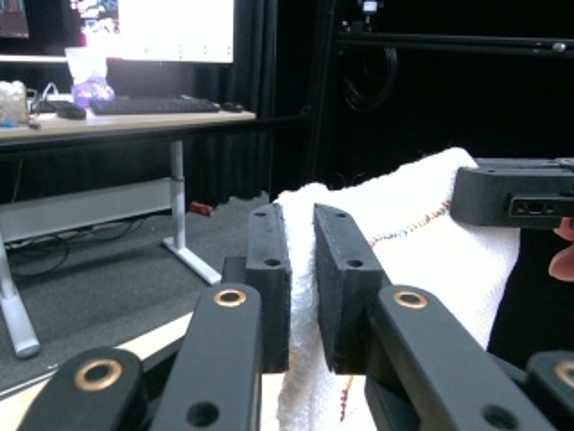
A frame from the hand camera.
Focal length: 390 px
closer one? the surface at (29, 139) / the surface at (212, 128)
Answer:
The nearer to the camera, of the surface at (29, 139) and the surface at (212, 128), is the surface at (29, 139).
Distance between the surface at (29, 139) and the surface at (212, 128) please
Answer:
The straight-line distance between the surface at (29, 139) and the surface at (212, 128) is 0.50 m.
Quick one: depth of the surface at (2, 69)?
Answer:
The range from the camera to the surface at (2, 69) is 1.25 m.
